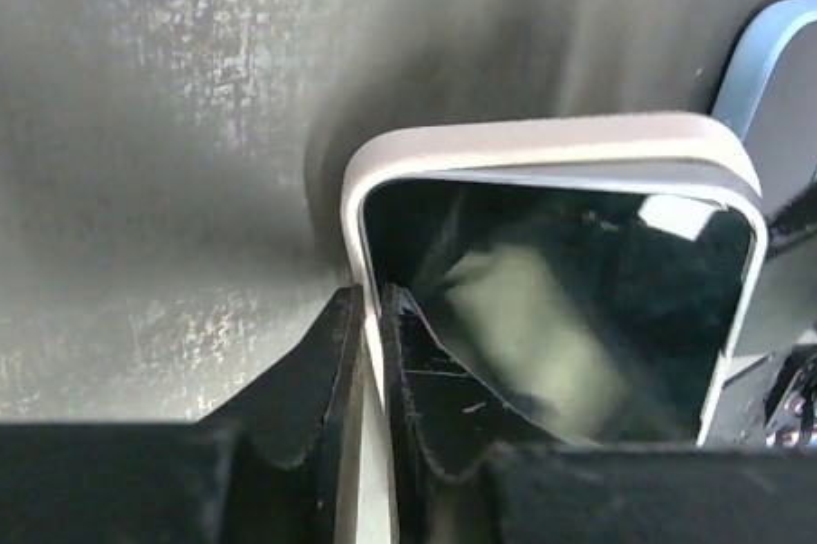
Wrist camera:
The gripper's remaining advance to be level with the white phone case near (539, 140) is 0.6 cm.
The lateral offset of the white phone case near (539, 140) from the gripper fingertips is 2.8 cm right.
